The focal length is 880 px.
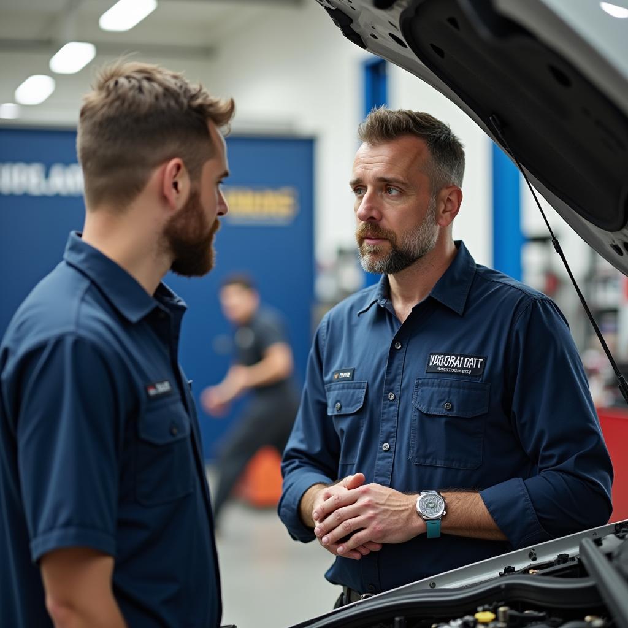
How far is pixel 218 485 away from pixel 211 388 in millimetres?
1997

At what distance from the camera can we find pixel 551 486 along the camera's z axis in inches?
63.2

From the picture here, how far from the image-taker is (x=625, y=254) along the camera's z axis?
1.56 m

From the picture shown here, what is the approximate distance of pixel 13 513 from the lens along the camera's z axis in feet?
3.85

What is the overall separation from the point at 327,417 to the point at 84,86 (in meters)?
11.6

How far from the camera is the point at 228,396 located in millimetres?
6359

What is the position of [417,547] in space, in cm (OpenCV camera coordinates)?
(20, 45, 170)

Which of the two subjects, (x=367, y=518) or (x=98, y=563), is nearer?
(x=98, y=563)

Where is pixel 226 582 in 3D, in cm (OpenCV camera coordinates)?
(-47, 143, 467)

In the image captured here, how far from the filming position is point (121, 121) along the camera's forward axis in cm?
123

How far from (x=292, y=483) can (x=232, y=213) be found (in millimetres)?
5944

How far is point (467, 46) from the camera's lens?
137 centimetres

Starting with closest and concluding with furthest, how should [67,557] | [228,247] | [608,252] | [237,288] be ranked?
[67,557] < [608,252] < [237,288] < [228,247]

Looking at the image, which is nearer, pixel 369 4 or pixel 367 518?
pixel 369 4

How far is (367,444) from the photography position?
1.81 m

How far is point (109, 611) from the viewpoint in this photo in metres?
1.08

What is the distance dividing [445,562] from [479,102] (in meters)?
0.86

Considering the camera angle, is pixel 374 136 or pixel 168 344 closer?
pixel 168 344

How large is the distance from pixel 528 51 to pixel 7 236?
21.4 feet

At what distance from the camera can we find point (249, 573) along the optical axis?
489 centimetres

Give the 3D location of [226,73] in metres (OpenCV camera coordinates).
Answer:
(-1.19, -3.28, 11.91)

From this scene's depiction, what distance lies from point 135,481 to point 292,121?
24.9 ft

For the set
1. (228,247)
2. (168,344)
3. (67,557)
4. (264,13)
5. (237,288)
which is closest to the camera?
(67,557)
